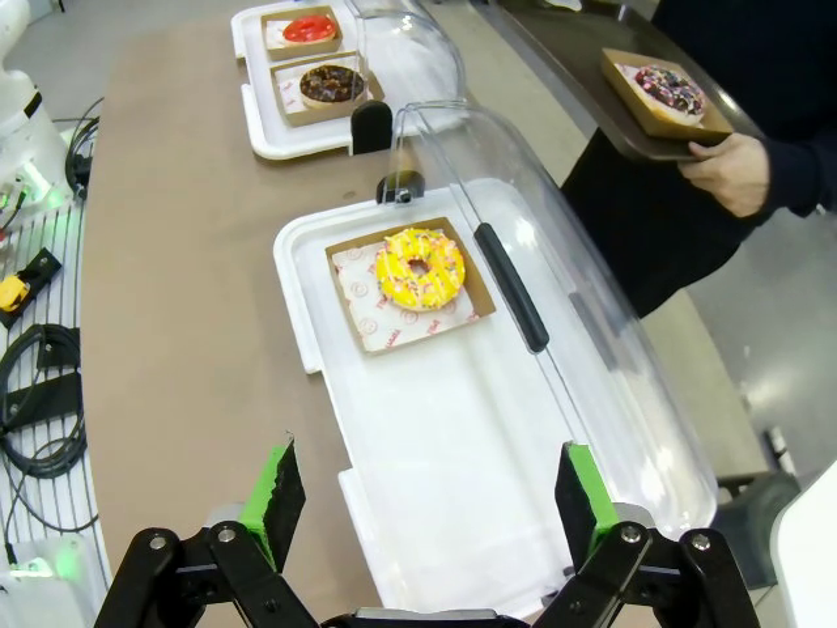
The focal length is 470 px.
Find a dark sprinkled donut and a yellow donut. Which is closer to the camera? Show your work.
Dark sprinkled donut: at (670, 88), depth ~ 43.1 cm
Yellow donut: at (420, 264), depth ~ 49.3 cm
Compare the depths: 43.1 < 49.3
Closer: dark sprinkled donut
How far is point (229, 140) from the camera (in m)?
0.595
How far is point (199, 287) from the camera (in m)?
0.492
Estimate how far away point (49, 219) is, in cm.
67.9
